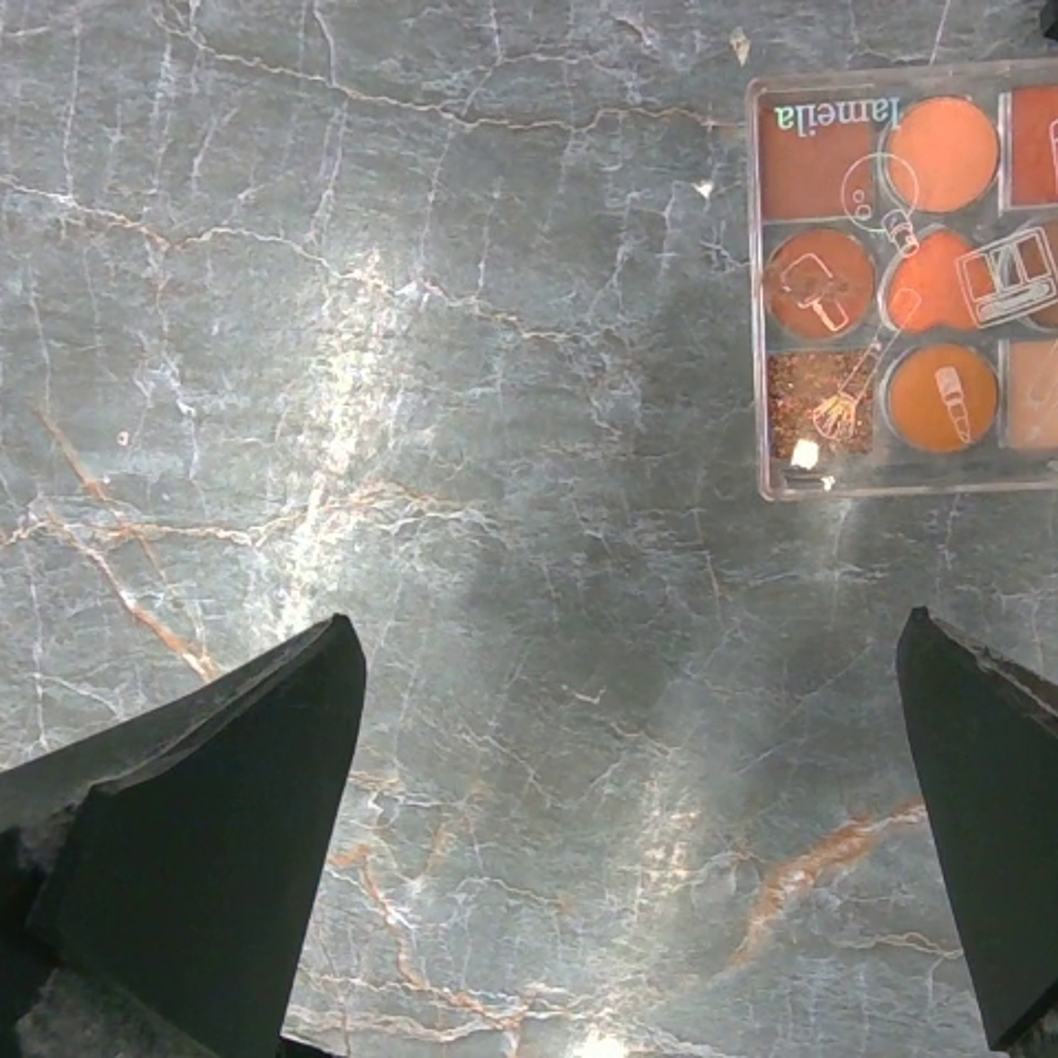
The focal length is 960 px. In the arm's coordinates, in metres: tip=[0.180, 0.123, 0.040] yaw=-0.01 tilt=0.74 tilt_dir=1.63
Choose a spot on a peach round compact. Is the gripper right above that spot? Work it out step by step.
Peach round compact: pixel (951, 177)
Spot straight below the gripper: (642, 594)
Offset right in the image ≈ 0.052 m
Offset up in the image ≈ 0.075 m
Image right, in the arm's axes = (cos(yaw), sin(yaw)) = (cos(-0.01), sin(-0.01)) = (1.000, -0.010)
Image up, in the arm's axes = (-sin(yaw), cos(yaw)) = (0.010, 1.000)
Move = offset right * image right + offset up * image up = 0.052 * (1.000, -0.010) + 0.075 * (0.010, 1.000) = (0.053, 0.074) m
Goal = tip + move = (0.180, 0.123) + (0.053, 0.074) = (0.233, 0.197) m
Distance to move = sqrt(0.053^2 + 0.074^2) = 0.091 m
Lined up (within 0.02 m)? 0.091 >= 0.02, so no
